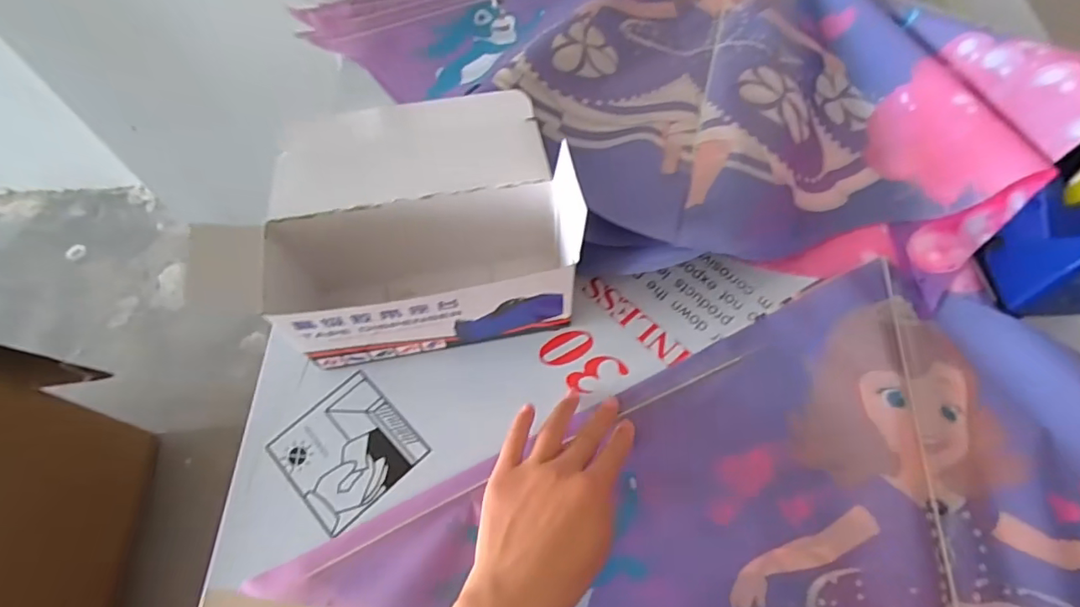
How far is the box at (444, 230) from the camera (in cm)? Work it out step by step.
Edges: (264, 224), (585, 224)
Real size: about 25.9 cm
Size in pixels = 585 - 264 = 321 px
Focal length: about 550 px
Depth = focal length * real size / size in pixels = 550 * 25.9 / 321 = 44.4 cm
